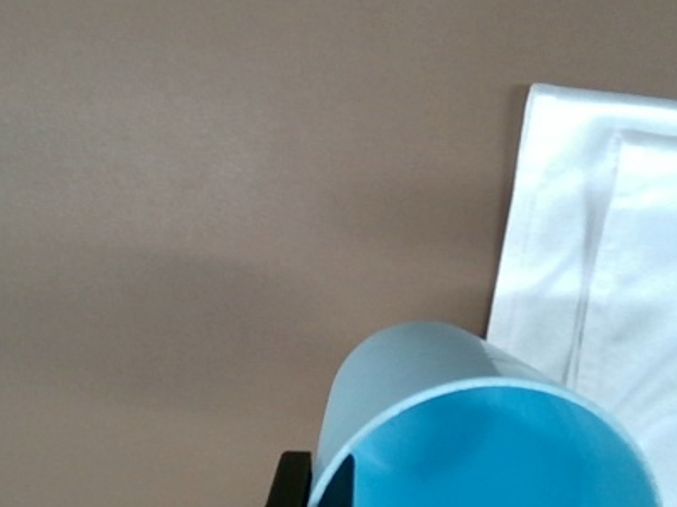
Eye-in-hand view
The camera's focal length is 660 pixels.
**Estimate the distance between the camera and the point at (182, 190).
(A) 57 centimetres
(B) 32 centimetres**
B

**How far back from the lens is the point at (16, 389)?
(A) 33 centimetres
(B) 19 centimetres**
A

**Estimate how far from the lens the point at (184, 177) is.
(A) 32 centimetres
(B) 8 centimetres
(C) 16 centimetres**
A

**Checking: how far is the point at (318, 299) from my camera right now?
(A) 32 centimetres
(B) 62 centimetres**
A

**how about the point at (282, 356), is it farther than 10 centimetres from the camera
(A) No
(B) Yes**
B

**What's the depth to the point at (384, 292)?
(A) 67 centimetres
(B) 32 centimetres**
B

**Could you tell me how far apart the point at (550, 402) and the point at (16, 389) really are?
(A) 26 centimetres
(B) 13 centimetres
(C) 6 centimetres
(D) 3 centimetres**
A

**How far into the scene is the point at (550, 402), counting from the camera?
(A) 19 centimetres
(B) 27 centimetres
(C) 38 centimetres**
A

